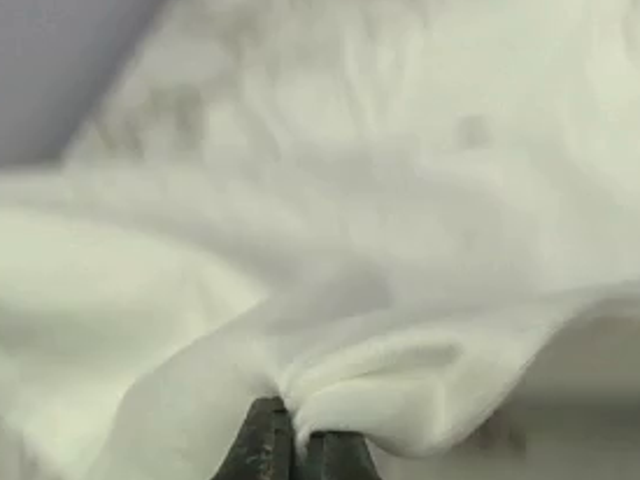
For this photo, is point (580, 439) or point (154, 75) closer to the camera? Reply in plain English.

Of the two, point (580, 439) and point (154, 75), the one nearest the camera is point (580, 439).

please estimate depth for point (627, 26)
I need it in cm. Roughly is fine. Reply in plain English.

The estimated depth of point (627, 26) from the camera is 56 cm.

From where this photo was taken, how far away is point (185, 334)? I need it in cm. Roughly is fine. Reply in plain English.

Relative to the camera, point (185, 334) sits at a depth of 23 cm.

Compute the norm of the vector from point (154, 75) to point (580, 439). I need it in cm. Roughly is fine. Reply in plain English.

The straight-line distance between point (154, 75) and point (580, 439) is 54 cm.

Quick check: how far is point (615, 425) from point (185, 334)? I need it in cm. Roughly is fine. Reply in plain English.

Point (185, 334) lies at a distance from point (615, 425) of about 27 cm.

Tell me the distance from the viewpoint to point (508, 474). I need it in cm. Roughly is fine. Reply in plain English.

The distance between the lens and point (508, 474) is 44 cm.

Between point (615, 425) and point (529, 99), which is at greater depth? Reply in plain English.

Between point (529, 99) and point (615, 425), the one that lies farther from the camera is point (529, 99).

